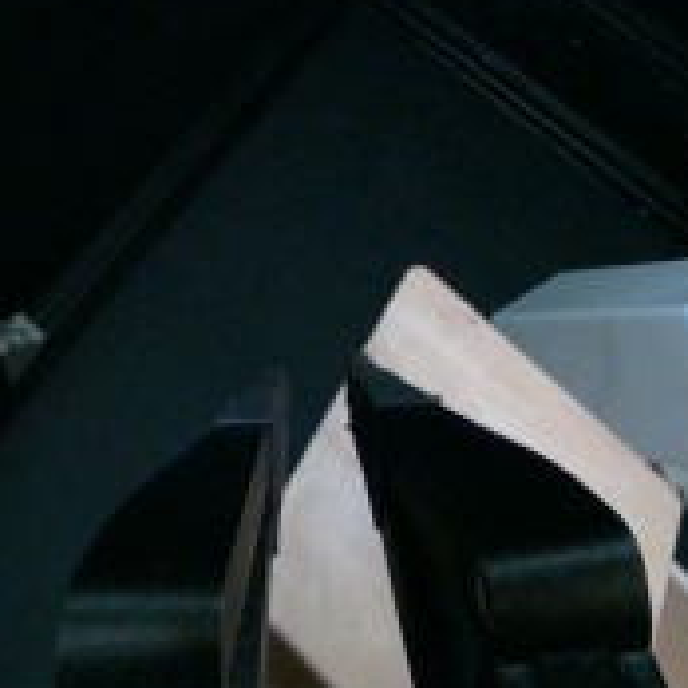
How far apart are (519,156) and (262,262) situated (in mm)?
246

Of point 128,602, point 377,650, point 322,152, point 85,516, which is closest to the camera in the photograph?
point 128,602

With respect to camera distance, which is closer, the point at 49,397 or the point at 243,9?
the point at 49,397

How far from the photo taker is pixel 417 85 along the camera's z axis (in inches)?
20.91

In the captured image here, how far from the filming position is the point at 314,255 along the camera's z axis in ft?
1.444

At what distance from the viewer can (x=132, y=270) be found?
39.0 cm

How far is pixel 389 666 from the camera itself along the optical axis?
0.779 feet

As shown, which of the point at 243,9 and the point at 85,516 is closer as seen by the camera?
the point at 85,516

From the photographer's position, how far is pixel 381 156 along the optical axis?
19.30 inches

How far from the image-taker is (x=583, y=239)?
521 mm

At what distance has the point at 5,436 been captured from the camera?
332 millimetres

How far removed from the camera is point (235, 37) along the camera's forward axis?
426 mm

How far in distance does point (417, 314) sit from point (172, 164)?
20.3 cm

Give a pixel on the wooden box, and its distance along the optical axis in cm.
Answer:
(516,393), 30.3 cm

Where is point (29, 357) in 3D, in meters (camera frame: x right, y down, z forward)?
(-0.174, 0.006, 0.332)

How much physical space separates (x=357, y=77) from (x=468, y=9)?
0.488ft

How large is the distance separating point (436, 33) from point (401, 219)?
171mm

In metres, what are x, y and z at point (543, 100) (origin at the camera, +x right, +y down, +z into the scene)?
(0.181, -0.166, 0.565)
